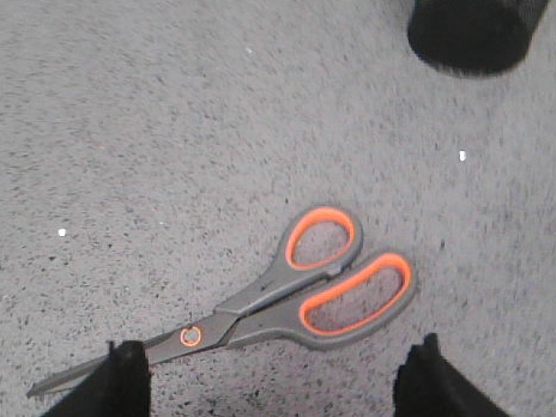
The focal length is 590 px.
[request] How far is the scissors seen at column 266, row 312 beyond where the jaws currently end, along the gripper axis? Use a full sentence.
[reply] The scissors seen at column 266, row 312 lies ahead of the gripper tips, along the gripper axis, by 0.166 m.
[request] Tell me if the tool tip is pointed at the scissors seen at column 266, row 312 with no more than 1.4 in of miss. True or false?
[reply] false
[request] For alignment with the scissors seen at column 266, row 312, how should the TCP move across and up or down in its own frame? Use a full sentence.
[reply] The alignment correction needed for the scissors seen at column 266, row 312 in the gripper's frame is 0.002 m left and 0.078 m down.
